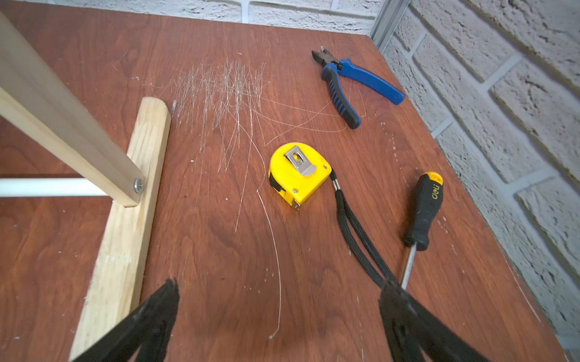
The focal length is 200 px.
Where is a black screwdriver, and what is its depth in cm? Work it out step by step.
Position in the image: (423, 210)
Edges: (407, 285), (433, 171)
Size in pixels = √((433 − 407)² + (285 − 171)²) = 117 px
Physical size ≈ 12.4 cm
Distance from the camera = focal length × physical size / size in pixels = 200 × 12.4 / 117 = 21.2 cm
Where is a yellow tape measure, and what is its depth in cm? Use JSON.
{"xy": [298, 175], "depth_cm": 19.5}
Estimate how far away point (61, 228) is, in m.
0.160
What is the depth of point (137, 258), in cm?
15.2
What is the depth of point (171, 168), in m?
0.202
